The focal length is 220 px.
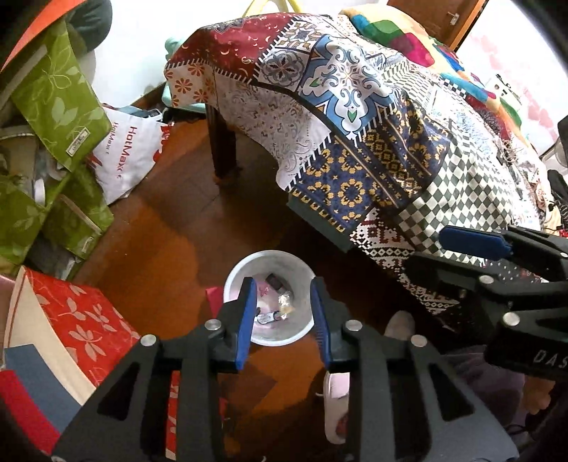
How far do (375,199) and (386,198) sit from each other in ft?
0.055

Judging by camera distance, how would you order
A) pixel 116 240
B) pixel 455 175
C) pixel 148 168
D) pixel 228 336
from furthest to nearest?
1. pixel 148 168
2. pixel 116 240
3. pixel 455 175
4. pixel 228 336

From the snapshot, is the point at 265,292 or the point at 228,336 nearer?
the point at 228,336

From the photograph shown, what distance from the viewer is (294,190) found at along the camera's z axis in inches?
11.32

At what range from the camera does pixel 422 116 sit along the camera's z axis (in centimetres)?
24.5

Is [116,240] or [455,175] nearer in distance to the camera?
[455,175]

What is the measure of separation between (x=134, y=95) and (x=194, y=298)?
2.828ft

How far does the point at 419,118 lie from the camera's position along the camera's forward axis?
23.5 centimetres

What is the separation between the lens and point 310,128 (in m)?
0.237

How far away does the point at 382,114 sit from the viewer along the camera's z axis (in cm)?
23.4

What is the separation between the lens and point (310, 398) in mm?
484

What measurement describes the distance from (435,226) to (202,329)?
31.3 centimetres

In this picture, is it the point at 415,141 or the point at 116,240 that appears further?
the point at 116,240

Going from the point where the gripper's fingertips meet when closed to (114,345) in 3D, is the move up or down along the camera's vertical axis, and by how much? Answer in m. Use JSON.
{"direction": "down", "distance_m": 0.211}

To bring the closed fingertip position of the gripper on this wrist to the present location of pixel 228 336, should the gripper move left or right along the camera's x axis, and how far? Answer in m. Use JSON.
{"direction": "left", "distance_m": 0.022}

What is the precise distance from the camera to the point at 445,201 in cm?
24.6

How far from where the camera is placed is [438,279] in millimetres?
84

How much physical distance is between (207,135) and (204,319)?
629 mm

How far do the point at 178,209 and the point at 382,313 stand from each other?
0.712m

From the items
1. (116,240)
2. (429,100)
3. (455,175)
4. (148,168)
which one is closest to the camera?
(455,175)

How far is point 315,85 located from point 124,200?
688 mm

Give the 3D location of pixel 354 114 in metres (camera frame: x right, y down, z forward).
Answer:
(0.088, -0.144, 0.238)

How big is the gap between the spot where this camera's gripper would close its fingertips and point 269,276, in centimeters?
43.9

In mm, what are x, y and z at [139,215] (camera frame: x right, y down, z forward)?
(-465, -45, 585)

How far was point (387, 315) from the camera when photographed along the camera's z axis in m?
0.599

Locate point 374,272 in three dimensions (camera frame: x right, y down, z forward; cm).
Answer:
(28.6, 13.7, 64.3)

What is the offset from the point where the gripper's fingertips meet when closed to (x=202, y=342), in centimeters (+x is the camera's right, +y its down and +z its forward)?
(-3.0, 0.7, -6.3)
